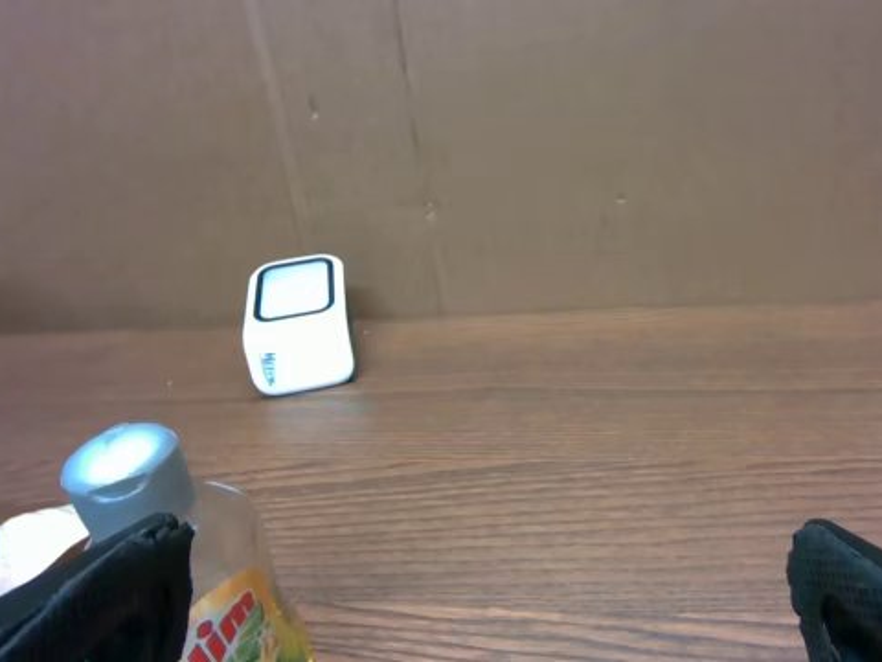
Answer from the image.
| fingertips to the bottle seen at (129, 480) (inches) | 5.2 |
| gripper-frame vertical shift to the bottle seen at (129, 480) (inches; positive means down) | 1.6 |
